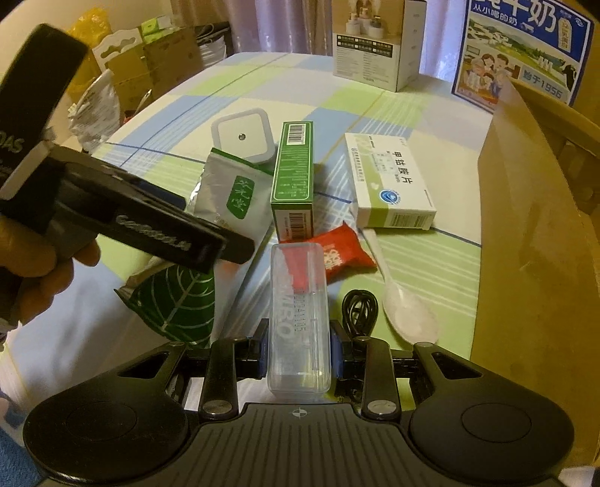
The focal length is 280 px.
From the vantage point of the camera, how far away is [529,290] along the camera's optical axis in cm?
11.4

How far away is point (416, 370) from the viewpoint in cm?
8.1

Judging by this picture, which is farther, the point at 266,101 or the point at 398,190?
the point at 266,101

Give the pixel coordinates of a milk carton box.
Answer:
(521, 48)

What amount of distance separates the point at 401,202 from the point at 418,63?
431 millimetres

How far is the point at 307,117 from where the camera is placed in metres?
0.365

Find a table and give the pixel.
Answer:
(374,112)

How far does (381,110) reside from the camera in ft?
1.215

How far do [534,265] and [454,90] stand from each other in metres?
0.474

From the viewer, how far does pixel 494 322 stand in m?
0.151

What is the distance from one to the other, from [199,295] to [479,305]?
0.701 feet

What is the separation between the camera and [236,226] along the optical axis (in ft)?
0.685

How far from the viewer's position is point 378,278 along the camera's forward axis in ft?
0.722

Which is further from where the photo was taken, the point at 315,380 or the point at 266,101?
the point at 266,101

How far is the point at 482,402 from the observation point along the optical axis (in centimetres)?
5.1

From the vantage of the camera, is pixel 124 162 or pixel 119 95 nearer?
pixel 124 162

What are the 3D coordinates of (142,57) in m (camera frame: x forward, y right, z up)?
(0.774, -0.626, 0.814)

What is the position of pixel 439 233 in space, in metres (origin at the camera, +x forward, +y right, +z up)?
(0.240, 0.132, 0.025)

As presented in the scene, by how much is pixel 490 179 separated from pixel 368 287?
17.5 centimetres
